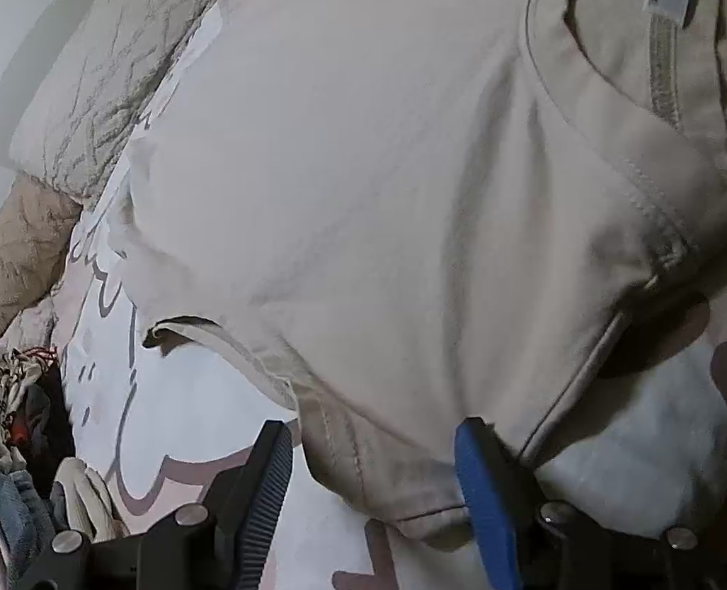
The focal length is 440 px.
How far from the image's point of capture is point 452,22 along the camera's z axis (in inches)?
7.07

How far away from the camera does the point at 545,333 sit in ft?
0.352

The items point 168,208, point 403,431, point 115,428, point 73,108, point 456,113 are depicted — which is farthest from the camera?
point 73,108

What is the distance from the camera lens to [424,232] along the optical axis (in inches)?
5.85

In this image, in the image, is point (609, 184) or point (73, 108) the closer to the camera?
point (609, 184)

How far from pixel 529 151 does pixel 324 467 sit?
122 millimetres

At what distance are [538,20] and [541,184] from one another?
7.9cm

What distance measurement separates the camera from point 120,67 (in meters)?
0.695

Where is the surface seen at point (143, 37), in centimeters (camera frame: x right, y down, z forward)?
(-45.3, -53.8, 69.5)

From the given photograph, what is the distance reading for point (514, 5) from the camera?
154 mm

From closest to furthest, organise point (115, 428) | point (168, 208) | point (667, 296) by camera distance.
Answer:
point (667, 296) < point (115, 428) < point (168, 208)

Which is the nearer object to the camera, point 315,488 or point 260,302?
point 315,488

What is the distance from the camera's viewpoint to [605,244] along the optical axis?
99 millimetres

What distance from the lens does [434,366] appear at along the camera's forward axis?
12.9cm

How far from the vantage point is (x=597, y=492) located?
0.088 m

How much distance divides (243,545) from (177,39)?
90.9 cm

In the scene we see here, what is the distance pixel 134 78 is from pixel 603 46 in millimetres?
862

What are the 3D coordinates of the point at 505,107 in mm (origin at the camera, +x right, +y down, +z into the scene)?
(51, -69, 141)

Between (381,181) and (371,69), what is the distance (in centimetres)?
8.5

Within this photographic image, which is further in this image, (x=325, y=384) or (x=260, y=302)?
(x=260, y=302)

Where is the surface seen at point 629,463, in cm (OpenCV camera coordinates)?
(6.5, 4.0, 8.5)

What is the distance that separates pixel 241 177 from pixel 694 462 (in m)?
0.277

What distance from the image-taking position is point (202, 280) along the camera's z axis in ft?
0.836
